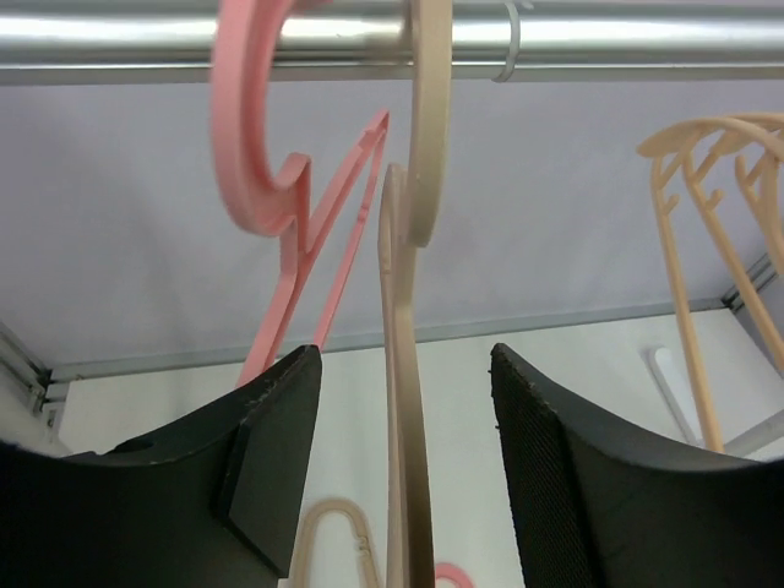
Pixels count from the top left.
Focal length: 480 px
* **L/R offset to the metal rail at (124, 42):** Left 6 centimeters.
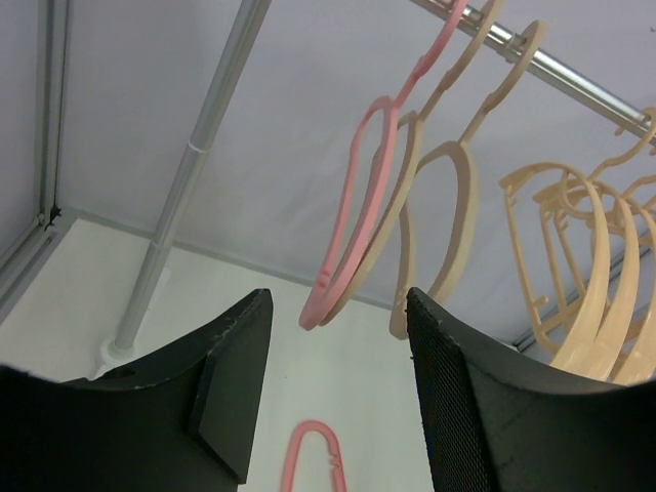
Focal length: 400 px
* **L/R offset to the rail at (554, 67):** Right 19 centimeters.
